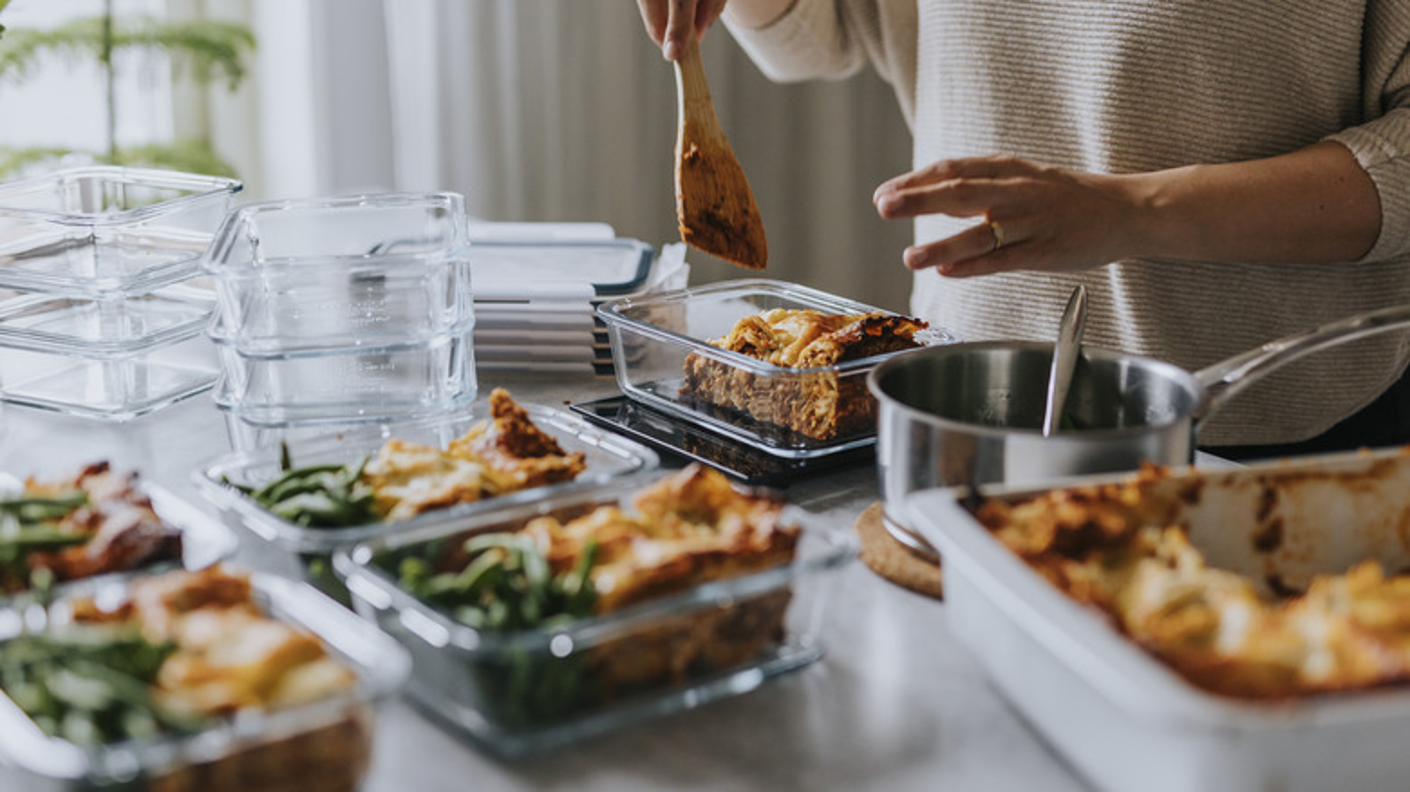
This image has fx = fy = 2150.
Q1. the depth at the rectangular glass container at (570, 650)? In centimeters, please. Roughly is fine. Tell me briefly.
A1. Roughly 91 cm.

Q2. depth from camera for the stacked glass container at (342, 310)
In centimeters, please. Roughly is fine. Tell me briefly.
A2. Maybe 132 cm.

Q3. Out of the glass container with lasagna at (599, 606) and the point at (131, 255), which is closer in? Answer in a sentence.
A3. The glass container with lasagna at (599, 606) is nearer the lens.

Q4. Which one is less deep in the scene, the point at (1074, 366) or the point at (1197, 599)? Answer in a sentence.
A4. I'd say the point at (1197, 599).

Q5. distance from camera to the point at (322, 322)? In centimeters, please. Roughly is fine. Tell me briefly.
A5. Around 132 cm.

